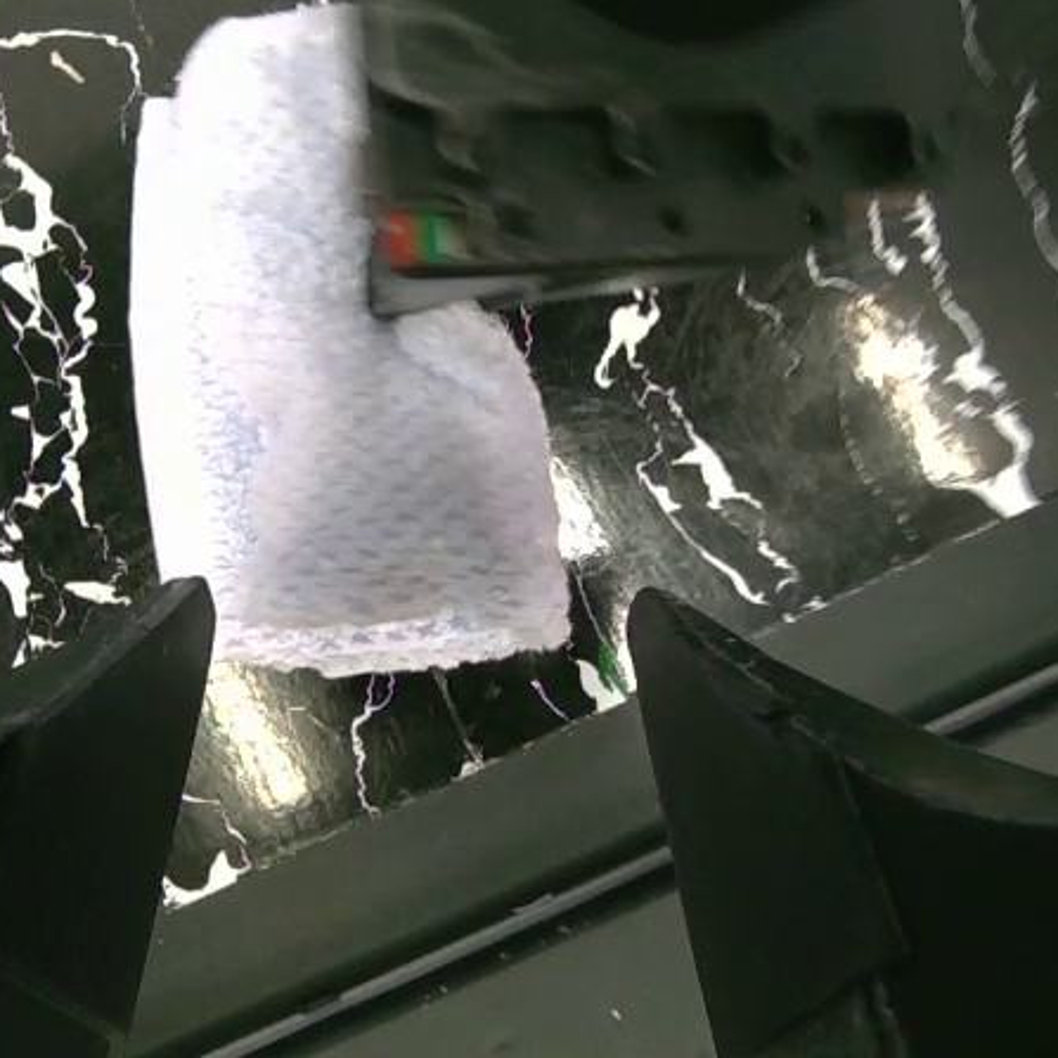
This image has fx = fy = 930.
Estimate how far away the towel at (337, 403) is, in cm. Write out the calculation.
True size: about 12.3 cm
Endpoints: (281, 15), (377, 670)
Size in pixels = sqrt((377 - 281)^2 + (670 - 15)^2) = 662 px
Depth = focal length * true size / size in pixels = 930 * 12.3 / 662 = 17.3 cm
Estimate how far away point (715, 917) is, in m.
0.109
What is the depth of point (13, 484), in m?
0.227
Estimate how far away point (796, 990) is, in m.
0.085
